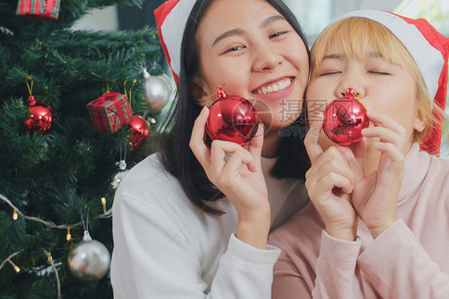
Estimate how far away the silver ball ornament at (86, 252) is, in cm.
133.6
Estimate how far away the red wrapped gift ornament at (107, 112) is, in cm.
135.8
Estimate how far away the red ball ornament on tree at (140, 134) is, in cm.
144.2
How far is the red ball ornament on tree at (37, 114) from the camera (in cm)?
131.2
